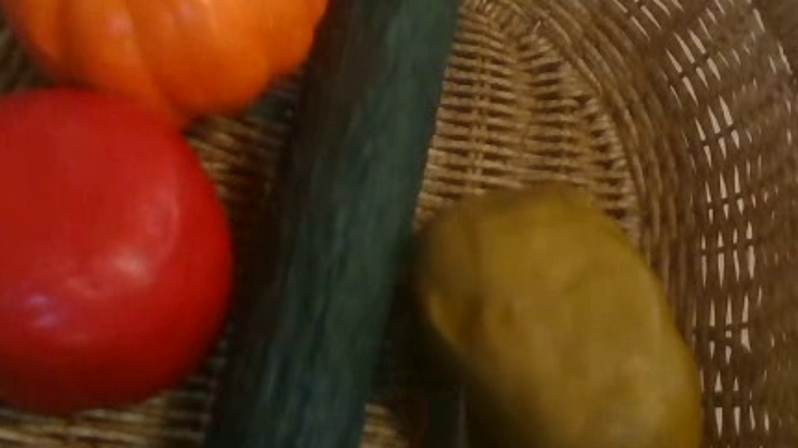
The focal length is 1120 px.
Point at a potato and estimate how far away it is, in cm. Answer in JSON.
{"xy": [545, 310], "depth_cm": 26.5}
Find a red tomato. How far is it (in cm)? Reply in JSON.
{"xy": [71, 236], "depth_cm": 24.4}
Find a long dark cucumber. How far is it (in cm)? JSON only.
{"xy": [289, 415], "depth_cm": 25.0}
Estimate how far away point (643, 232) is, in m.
0.337
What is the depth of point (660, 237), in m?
0.334
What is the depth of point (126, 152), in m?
0.257
